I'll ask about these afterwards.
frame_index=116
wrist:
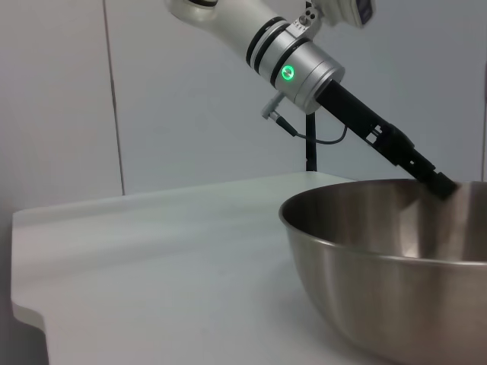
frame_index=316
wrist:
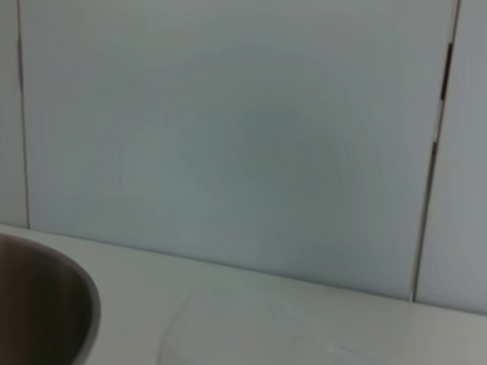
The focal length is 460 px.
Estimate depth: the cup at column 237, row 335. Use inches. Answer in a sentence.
The cup at column 237, row 335 lies at roughly 12.8 inches from the camera.
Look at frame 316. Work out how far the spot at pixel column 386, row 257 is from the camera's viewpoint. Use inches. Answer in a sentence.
From the lens, the spot at pixel column 386, row 257 is about 15.5 inches away.
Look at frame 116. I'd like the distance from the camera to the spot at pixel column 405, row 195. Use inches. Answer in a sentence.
The spot at pixel column 405, row 195 has a depth from the camera of 16.7 inches.
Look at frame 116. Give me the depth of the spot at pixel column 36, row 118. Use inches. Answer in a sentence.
The z-distance from the camera to the spot at pixel column 36, row 118 is 29.9 inches.
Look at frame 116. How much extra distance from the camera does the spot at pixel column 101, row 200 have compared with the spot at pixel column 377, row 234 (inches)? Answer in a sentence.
With the spot at pixel column 377, row 234 set to zero depth, the spot at pixel column 101, row 200 sits at 15.5 inches.
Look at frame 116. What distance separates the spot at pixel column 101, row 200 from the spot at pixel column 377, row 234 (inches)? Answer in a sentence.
A straight line from the spot at pixel column 101, row 200 to the spot at pixel column 377, row 234 would be 21.5 inches long.
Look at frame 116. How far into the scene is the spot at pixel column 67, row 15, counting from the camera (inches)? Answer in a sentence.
The spot at pixel column 67, row 15 has a depth from the camera of 29.5 inches.
